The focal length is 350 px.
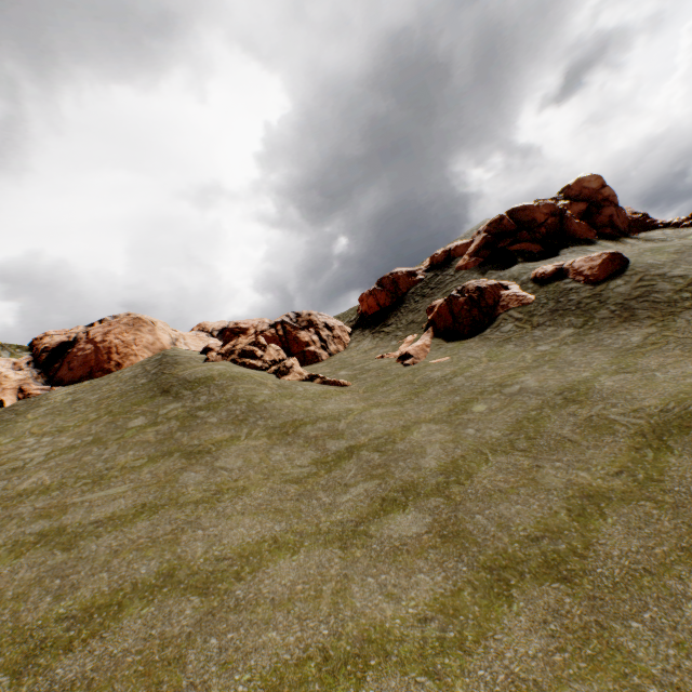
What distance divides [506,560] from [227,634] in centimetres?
558

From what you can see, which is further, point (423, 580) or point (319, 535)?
point (319, 535)

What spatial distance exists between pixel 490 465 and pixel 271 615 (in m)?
6.90

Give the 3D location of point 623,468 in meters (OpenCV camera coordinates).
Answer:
(6.93, 3.07, 8.65)

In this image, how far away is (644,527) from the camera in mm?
7043

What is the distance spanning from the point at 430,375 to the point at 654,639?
46.2 feet

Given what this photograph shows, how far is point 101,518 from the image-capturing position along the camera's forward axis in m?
9.98

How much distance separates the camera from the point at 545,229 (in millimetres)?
29625

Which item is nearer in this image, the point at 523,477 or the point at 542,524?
the point at 542,524

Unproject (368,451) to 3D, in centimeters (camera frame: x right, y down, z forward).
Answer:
(79, 376, 1234)

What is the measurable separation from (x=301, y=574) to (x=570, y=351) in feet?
49.8

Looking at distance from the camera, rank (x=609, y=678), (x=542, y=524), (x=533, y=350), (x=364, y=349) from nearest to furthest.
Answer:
1. (x=609, y=678)
2. (x=542, y=524)
3. (x=533, y=350)
4. (x=364, y=349)

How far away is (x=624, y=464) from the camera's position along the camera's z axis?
8766mm

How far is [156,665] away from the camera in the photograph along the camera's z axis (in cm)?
586

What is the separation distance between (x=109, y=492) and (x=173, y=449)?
8.56ft

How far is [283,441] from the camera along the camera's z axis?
13766mm

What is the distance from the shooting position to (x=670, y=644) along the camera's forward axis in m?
5.15

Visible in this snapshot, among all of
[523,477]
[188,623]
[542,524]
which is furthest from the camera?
[523,477]

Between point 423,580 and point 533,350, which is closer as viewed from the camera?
point 423,580

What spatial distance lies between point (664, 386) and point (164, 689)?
14821mm

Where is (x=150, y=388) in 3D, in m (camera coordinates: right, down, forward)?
(-11.48, 2.51, 20.36)

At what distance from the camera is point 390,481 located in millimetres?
10438

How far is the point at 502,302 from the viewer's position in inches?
929
